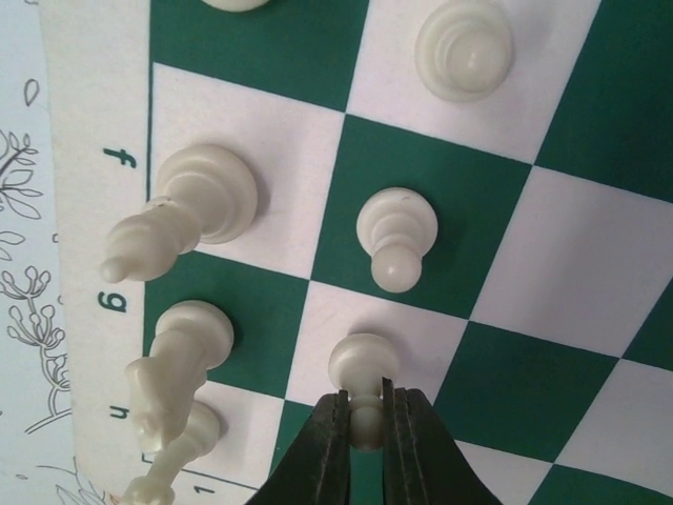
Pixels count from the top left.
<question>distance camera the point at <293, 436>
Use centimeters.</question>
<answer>12.4</answer>
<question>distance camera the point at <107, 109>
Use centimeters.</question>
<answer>9.1</answer>
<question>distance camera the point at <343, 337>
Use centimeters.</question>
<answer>10.7</answer>
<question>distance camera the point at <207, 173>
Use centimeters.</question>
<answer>8.6</answer>
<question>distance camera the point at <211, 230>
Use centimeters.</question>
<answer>8.7</answer>
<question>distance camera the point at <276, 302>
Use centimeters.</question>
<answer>10.6</answer>
